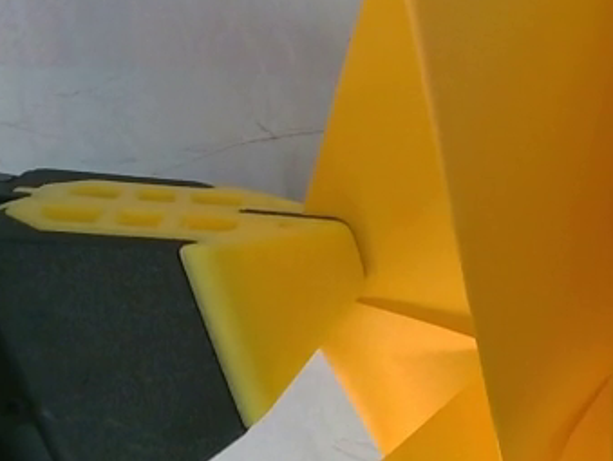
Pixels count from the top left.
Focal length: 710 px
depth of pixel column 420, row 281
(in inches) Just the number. 5.6
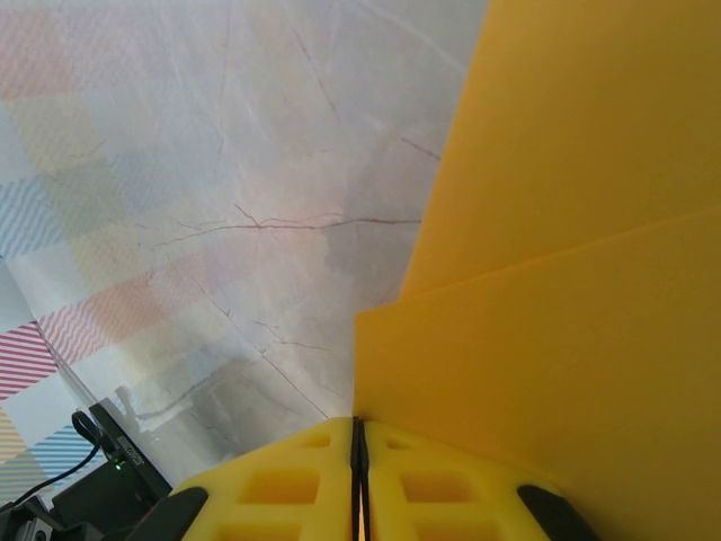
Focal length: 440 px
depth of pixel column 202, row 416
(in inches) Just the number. 7.2
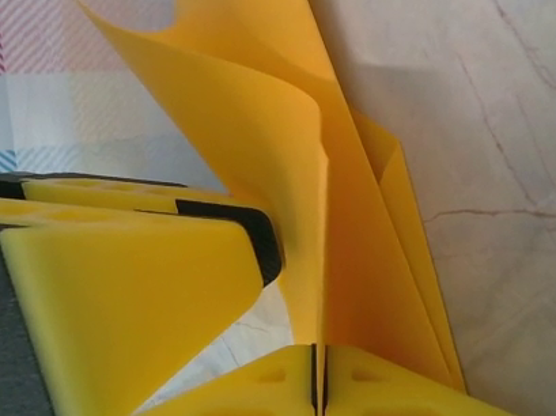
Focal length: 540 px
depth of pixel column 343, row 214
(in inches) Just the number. 3.6
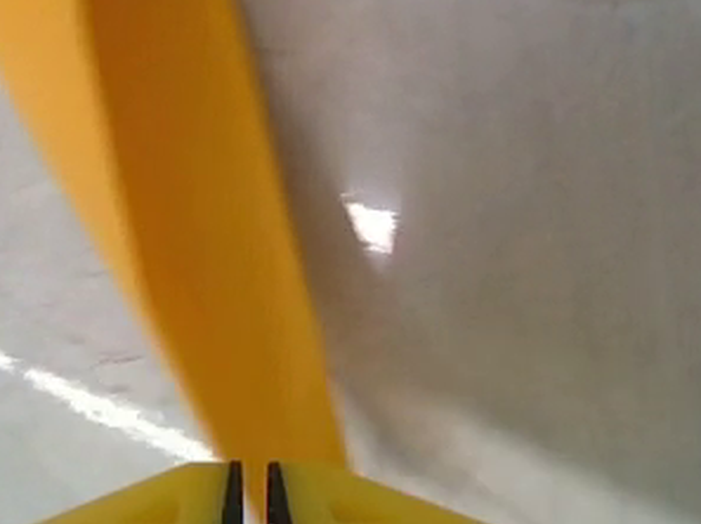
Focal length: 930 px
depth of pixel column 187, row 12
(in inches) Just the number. 3.8
